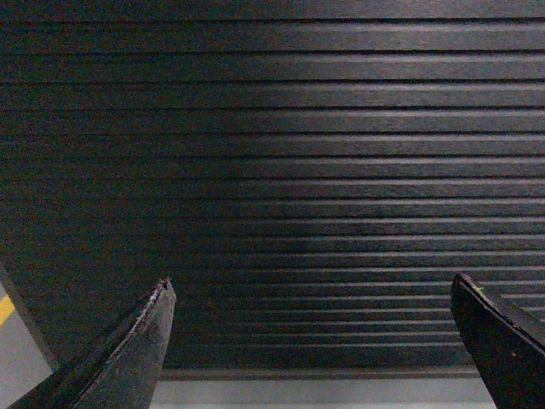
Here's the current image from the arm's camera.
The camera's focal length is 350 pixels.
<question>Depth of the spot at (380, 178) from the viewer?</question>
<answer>33.7 cm</answer>
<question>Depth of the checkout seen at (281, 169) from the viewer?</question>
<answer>32.9 cm</answer>
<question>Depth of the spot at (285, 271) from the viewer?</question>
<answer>39.1 cm</answer>
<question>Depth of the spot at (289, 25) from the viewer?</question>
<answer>26.8 cm</answer>
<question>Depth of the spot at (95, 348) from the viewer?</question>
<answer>7.1 cm</answer>
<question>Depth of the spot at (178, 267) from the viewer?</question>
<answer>38.0 cm</answer>
